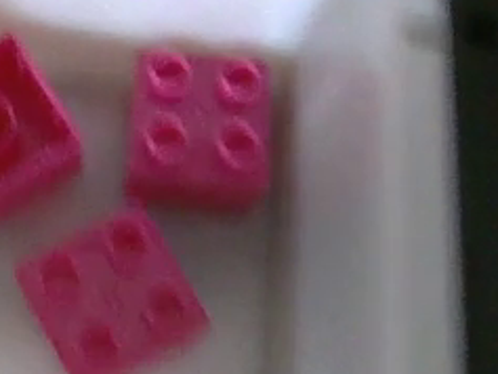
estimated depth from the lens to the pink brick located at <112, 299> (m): 0.170
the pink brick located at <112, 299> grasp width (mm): 31
